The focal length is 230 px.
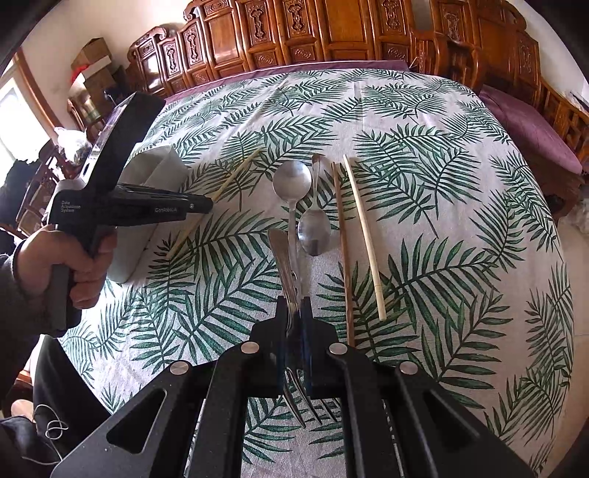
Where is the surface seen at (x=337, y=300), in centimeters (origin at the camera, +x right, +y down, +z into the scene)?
(3.5, 4.2, 17.6)

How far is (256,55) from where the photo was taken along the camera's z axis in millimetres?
935

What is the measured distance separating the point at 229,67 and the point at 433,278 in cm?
150.9

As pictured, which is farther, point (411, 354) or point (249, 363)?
point (411, 354)

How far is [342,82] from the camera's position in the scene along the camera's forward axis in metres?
0.402

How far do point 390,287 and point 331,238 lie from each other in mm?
70

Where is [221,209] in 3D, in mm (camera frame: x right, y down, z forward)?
(-85, -46, 257)

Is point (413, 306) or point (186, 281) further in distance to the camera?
point (186, 281)

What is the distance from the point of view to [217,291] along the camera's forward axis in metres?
0.202

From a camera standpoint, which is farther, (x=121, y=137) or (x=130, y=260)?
(x=130, y=260)

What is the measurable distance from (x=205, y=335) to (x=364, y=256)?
0.515 ft

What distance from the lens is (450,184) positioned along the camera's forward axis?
0.209 metres

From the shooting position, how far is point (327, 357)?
0.256 feet

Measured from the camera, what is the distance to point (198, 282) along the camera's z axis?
21.2cm

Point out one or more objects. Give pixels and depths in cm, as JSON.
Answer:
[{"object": "dark wooden chopstick", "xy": [342, 239], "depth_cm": 20.0}, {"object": "light chopstick", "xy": [365, 231], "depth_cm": 19.9}]

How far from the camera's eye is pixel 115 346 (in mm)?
190

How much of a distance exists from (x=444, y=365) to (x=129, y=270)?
1.136 ft

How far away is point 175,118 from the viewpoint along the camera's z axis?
1.641 feet
